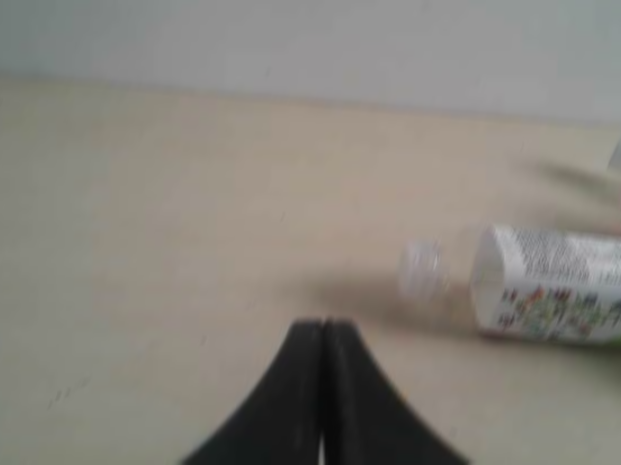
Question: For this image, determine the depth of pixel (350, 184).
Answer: about 51.8 centimeters

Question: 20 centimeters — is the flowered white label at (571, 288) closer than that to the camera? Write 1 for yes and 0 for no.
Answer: 0

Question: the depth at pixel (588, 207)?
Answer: about 52.6 centimeters

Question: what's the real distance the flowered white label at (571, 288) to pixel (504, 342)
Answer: about 6.0 centimeters

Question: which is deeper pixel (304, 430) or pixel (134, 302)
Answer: pixel (134, 302)

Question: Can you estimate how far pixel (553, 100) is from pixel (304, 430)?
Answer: about 69.9 centimeters

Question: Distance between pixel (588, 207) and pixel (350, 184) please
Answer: about 22.9 centimeters

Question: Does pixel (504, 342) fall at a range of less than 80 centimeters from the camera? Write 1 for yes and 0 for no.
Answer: 1

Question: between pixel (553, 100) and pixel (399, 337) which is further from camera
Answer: pixel (553, 100)

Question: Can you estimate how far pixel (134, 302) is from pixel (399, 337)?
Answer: about 17.7 centimeters

